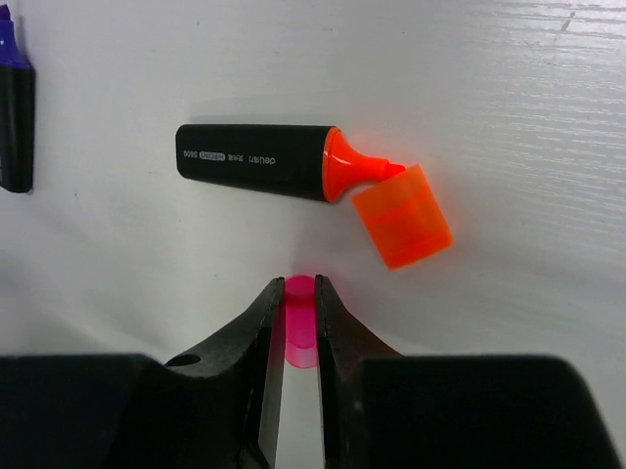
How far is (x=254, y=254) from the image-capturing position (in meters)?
0.18

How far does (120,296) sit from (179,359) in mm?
173

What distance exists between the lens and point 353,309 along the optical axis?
0.16m

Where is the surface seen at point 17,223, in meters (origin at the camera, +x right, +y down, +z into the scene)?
(-0.195, -0.009, 0.250)

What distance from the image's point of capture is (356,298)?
0.16 meters

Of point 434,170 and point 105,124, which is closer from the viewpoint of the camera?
point 434,170

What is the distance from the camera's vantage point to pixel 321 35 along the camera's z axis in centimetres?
14.2

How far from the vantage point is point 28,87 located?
208mm

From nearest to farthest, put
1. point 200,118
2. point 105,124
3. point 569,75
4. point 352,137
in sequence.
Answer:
point 569,75 → point 352,137 → point 200,118 → point 105,124

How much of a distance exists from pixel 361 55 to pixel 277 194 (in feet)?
0.21

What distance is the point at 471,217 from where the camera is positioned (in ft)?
0.45

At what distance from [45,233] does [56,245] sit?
0.01 metres

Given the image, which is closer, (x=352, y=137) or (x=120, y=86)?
(x=352, y=137)

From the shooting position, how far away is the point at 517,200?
129 millimetres

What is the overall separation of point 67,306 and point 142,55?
0.17 m

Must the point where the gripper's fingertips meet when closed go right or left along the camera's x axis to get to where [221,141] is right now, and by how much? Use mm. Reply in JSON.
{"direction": "left", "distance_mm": 33}

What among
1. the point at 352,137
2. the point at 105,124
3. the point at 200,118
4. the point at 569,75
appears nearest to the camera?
the point at 569,75

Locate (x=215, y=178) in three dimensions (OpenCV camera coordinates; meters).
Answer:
(-0.042, -0.025, 0.165)

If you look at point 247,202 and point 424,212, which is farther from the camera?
point 247,202

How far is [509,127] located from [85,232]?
0.22 metres

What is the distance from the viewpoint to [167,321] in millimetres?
213

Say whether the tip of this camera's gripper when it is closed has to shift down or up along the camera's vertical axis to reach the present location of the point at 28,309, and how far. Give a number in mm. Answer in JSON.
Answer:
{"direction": "down", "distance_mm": 32}

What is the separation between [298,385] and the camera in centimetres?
18.6

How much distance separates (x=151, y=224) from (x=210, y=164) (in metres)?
0.06

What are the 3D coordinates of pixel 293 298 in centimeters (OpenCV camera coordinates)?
(-0.8, 2.4, 15.2)

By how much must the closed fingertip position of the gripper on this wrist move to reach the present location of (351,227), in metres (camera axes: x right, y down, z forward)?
(0.020, -0.023, 0.007)

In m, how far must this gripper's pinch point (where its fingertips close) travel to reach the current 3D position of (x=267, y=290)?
0.02
